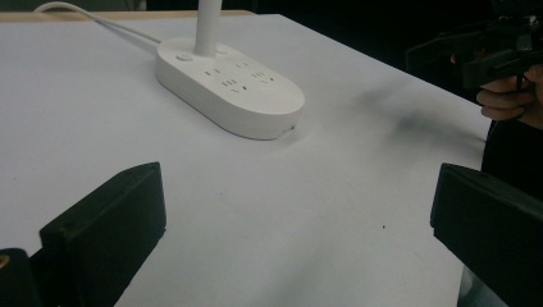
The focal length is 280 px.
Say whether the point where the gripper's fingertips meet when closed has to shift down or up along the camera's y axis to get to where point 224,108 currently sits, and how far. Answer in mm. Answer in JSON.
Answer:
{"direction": "up", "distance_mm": 48}

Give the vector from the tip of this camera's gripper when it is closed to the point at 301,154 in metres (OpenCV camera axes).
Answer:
(0.019, -0.007, 0.152)

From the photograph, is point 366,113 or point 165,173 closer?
point 165,173

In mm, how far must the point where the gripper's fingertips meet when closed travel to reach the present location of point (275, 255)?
86

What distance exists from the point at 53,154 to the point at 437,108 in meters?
0.50

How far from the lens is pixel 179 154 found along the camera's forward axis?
0.737 ft

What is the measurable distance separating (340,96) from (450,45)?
138mm

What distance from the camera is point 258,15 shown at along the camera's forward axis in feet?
1.97

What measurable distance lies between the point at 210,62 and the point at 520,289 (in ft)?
0.97

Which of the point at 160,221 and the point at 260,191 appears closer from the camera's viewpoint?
the point at 160,221

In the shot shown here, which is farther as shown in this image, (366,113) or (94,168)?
(366,113)

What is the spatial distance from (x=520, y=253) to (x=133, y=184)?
0.309 feet

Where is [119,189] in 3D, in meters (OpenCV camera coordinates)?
(-0.038, 0.009, 0.070)

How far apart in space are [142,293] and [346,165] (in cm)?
19.7

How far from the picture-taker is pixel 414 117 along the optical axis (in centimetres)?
39.8

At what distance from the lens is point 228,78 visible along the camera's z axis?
10.95 inches

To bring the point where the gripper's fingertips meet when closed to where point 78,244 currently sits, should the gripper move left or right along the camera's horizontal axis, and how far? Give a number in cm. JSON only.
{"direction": "left", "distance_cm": 4.8}

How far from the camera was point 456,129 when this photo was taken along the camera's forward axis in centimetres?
40.1

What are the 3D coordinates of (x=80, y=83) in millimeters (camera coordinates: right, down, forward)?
(-183, -67, 263)

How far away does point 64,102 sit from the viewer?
0.24 meters

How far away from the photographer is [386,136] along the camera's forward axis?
33.5 centimetres

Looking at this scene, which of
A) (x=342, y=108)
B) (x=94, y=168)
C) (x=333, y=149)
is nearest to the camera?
(x=94, y=168)

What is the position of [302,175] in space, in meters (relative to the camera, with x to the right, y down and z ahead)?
(0.027, 0.019, 0.242)

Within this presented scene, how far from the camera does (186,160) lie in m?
0.22

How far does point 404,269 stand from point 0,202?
257mm

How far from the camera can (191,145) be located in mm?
236

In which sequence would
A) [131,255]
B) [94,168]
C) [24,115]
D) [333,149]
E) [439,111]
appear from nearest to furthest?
[131,255]
[94,168]
[24,115]
[333,149]
[439,111]
